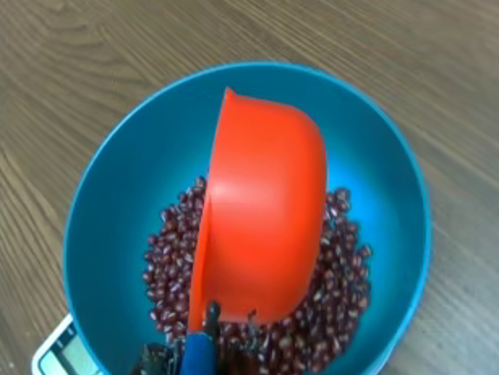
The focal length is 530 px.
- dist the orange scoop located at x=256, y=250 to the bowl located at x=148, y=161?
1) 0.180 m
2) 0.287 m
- 1
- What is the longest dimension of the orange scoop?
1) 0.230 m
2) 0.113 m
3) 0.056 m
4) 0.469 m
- 3
